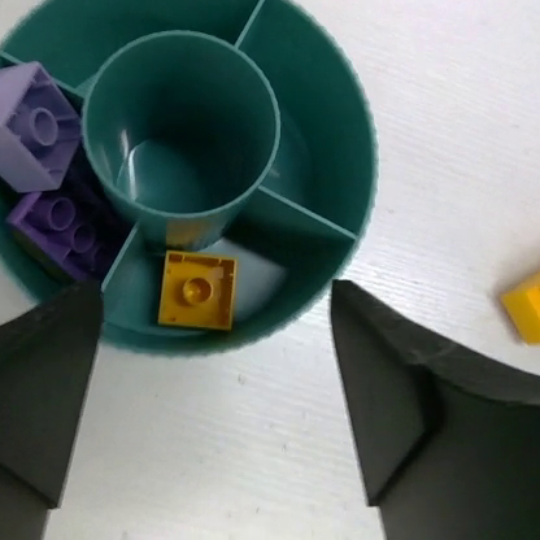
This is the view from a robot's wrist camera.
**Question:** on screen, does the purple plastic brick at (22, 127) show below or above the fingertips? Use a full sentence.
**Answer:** In the photo, the purple plastic brick at (22, 127) is above the fingertips.

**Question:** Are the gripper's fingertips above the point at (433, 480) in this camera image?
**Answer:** Yes.

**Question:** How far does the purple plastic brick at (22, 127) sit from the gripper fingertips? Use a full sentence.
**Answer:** The purple plastic brick at (22, 127) is located 8.6 centimetres from the end effector's fingertips.

